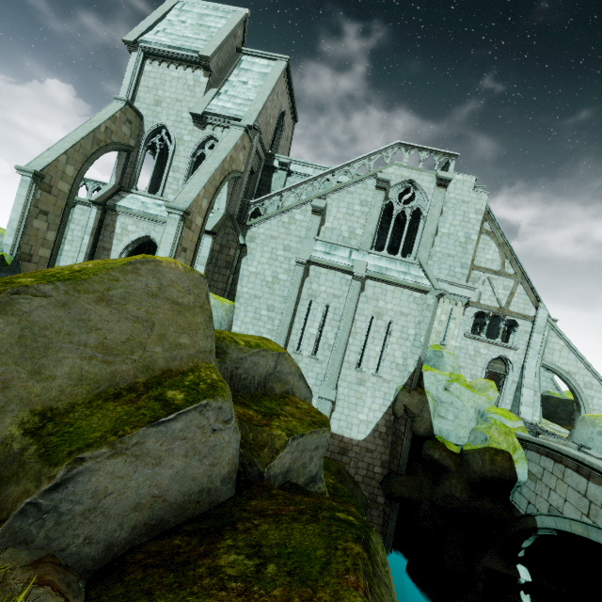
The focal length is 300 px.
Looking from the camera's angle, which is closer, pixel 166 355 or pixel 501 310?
pixel 166 355

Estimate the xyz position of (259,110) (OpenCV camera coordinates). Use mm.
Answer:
(-2425, -11035, 17438)

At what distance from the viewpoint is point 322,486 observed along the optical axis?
686 cm

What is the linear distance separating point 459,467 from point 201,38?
2708 cm

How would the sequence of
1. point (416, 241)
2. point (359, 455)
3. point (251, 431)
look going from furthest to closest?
point (416, 241) → point (359, 455) → point (251, 431)

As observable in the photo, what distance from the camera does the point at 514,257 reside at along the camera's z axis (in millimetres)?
19578

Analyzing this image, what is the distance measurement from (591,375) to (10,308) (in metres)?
27.0

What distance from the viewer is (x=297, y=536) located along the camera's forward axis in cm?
354

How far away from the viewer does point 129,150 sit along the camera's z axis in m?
17.8

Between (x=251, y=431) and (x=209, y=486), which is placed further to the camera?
(x=251, y=431)

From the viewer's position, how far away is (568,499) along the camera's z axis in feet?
32.7

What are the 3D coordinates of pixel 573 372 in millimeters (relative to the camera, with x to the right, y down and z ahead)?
(17189, 4542, 19000)

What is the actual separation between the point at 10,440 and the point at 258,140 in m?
18.9

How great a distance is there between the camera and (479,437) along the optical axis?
13.2m

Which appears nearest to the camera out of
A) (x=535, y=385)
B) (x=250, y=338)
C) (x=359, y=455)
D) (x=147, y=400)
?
(x=147, y=400)

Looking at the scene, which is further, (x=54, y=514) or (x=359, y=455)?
(x=359, y=455)

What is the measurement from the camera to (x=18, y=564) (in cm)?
269

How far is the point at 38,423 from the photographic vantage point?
11.6ft

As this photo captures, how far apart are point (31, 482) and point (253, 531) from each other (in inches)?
95.2

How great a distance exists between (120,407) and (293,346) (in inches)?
495

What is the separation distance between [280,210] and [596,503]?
17.5 metres

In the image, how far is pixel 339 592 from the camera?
268 cm

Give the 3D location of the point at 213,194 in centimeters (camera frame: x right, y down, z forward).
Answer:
(-424, -515, 1451)
